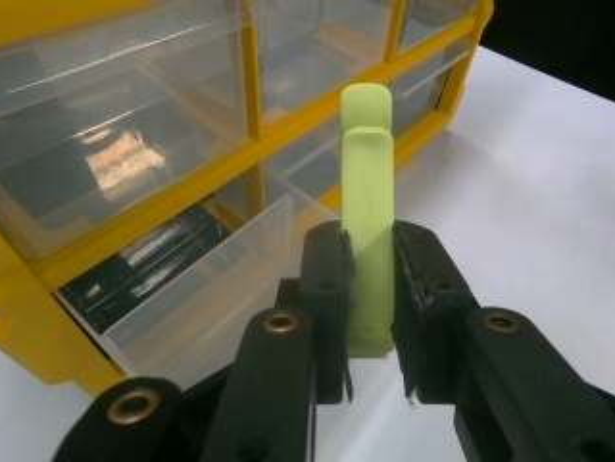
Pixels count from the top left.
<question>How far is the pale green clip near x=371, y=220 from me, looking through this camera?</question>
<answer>Somewhere near 3.5 inches.</answer>
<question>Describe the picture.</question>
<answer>A black gripper holds a pale green object in front of a yellow-framed organizer with clear drawers, one of them open, on a white surface.</answer>
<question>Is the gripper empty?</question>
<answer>No, it's holding something.</answer>
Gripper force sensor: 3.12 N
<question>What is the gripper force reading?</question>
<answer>3.12 N</answer>
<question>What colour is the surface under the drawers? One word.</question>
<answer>White</answer>
